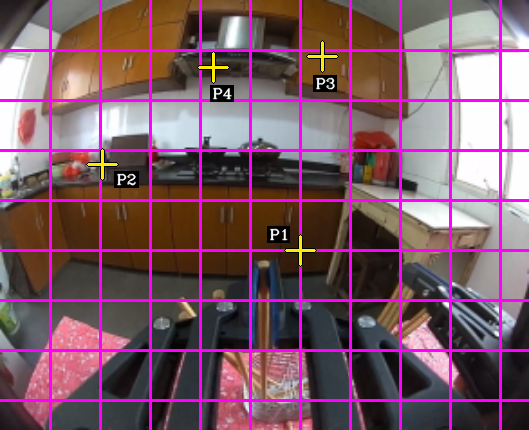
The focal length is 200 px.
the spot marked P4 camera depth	119 centimetres.
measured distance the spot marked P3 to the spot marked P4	82 centimetres.
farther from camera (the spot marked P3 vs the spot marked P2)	The spot marked P2.
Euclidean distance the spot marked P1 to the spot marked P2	191 centimetres.
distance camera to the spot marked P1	145 centimetres.
